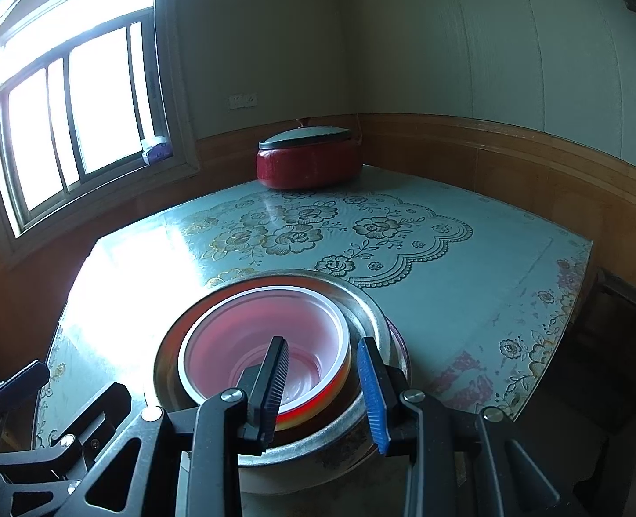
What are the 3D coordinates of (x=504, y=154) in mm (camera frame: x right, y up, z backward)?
(890, 514, -995)

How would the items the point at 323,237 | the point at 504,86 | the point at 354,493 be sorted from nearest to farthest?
the point at 354,493
the point at 323,237
the point at 504,86

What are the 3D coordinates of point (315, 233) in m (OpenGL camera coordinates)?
(-0.005, 0.045, -0.485)

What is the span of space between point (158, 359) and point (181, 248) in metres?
0.400

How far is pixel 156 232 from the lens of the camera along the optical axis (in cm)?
62.2

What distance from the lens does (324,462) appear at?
4.70 inches

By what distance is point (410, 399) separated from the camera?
0.072m

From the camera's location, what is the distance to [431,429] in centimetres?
5.9

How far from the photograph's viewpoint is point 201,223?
61.8 cm

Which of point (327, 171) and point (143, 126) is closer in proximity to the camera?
point (327, 171)

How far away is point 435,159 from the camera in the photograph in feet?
4.507

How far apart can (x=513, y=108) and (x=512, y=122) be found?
71 millimetres

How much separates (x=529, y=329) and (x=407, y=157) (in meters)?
1.530

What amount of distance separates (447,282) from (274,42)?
166.9cm

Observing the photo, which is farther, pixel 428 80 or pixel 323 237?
pixel 428 80

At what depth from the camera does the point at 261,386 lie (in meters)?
0.082

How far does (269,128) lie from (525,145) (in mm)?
1374

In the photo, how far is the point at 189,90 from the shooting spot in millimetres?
1127

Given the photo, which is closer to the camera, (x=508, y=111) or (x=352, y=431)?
(x=352, y=431)

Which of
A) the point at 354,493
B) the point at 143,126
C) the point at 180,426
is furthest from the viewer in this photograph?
the point at 143,126

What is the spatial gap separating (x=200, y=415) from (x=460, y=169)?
153.4cm

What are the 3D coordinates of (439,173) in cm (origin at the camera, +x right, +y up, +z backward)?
(69.4, 49.6, -138.6)

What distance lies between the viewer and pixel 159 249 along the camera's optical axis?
1.702 feet
